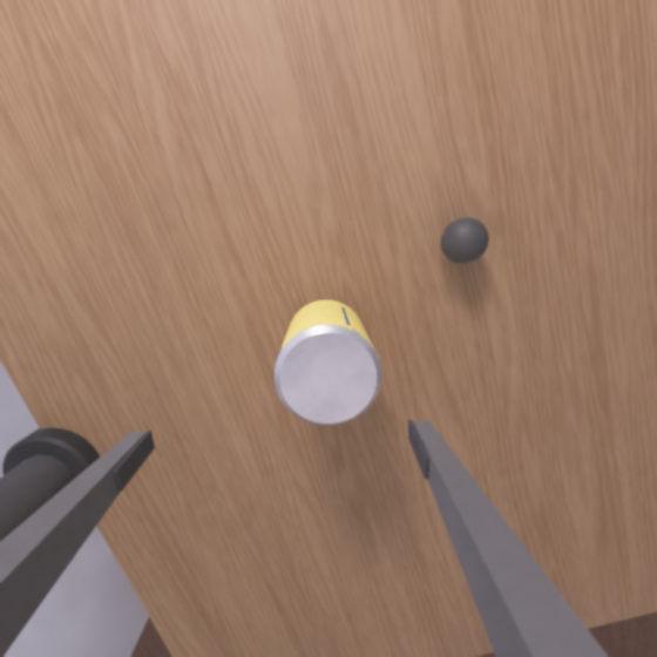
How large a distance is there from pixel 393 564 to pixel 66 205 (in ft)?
1.672

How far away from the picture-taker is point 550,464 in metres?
0.381

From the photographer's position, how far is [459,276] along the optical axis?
12.92 inches

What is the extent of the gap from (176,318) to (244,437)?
0.463 ft

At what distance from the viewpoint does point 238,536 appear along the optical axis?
396mm

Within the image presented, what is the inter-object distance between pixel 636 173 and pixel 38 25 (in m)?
0.517

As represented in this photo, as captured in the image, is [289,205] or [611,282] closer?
[289,205]

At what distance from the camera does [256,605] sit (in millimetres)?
421

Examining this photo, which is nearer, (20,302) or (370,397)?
(370,397)

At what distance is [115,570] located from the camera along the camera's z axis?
0.627 meters

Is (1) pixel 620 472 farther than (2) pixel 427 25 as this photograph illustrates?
Yes

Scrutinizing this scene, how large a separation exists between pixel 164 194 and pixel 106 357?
0.554 ft

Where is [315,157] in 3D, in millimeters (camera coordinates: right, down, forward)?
(-12, -149, 300)

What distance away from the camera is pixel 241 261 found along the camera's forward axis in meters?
0.321

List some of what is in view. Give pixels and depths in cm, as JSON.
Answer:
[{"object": "ball", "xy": [465, 241], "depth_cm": 28.2}, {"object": "can", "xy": [327, 365], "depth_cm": 23.1}]

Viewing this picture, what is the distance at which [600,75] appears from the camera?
290mm

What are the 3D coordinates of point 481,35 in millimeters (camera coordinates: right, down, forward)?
(125, -239, 281)

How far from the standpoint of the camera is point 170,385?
0.349m
